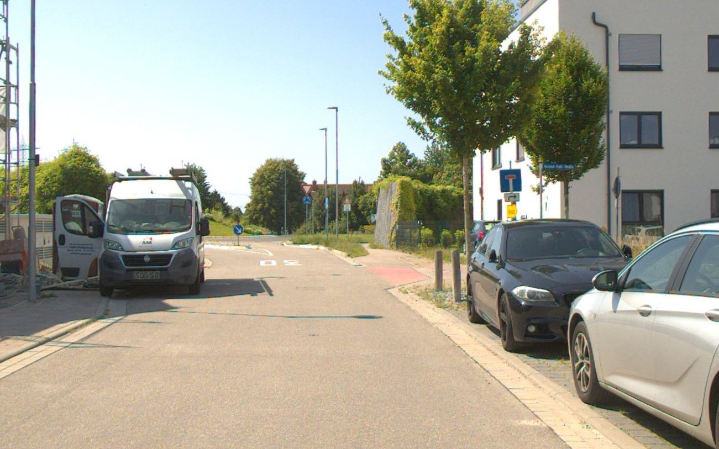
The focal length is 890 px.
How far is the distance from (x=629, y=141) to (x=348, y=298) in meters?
20.1

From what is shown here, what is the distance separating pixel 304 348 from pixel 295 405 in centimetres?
326

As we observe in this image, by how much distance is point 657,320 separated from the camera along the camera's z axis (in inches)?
231

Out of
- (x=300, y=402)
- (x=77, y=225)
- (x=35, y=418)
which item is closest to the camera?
(x=35, y=418)

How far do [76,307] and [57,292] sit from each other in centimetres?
422

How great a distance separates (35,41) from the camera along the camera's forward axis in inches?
641

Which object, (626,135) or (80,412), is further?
(626,135)

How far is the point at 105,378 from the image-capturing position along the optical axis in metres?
8.68

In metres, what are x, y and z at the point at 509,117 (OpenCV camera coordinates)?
(2.96, -2.01, 17.59)

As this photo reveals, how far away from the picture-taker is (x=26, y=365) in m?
9.33

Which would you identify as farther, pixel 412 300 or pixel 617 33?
pixel 617 33

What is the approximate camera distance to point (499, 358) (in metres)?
10.0

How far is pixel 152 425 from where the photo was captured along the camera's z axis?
6744 mm

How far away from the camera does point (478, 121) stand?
17.2 meters

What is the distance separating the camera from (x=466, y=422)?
6773mm

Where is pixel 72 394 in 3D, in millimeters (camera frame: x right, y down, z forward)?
(-2519, 1423, 7838)

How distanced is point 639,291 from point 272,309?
31.5 feet

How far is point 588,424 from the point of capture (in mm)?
6731

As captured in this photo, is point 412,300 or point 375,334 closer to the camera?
point 375,334

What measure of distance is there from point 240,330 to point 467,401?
5.45 meters

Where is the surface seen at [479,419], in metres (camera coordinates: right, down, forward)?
(0.93, 1.44, 6.94)

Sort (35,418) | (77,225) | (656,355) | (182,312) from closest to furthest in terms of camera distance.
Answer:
(656,355) → (35,418) → (182,312) → (77,225)

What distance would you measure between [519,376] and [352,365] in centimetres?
179
